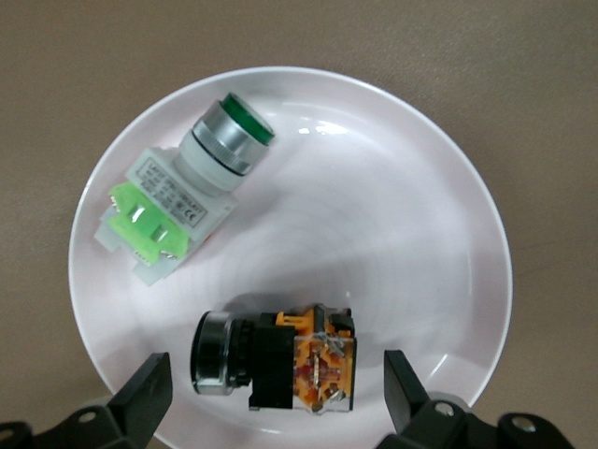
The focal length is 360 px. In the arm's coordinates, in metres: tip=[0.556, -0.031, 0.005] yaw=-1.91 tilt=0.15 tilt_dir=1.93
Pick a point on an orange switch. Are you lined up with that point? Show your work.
Orange switch: pixel (276, 360)
Spot straight below the gripper: (277, 357)
Offset right in the picture ~ 0.002 m
Offset up in the picture ~ 0.008 m
Picture right, in the arm's axes = (cos(yaw), sin(yaw)) = (cos(-1.91), sin(-1.91)) = (-0.333, -0.943)
Picture up, in the arm's axes = (-sin(yaw), cos(yaw)) = (0.943, -0.333)
Move = offset right * picture right + offset up * picture up = 0.002 * (-0.333, -0.943) + 0.008 * (0.943, -0.333) = (0.007, -0.005) m
Goal = tip + move = (0.556, -0.031) + (0.007, -0.005) = (0.563, -0.036) m
Distance to move = sqrt(0.007**2 + (-0.005)**2) = 0.009 m
Lined up (within 0.02 m)? 0.009 < 0.02, so yes
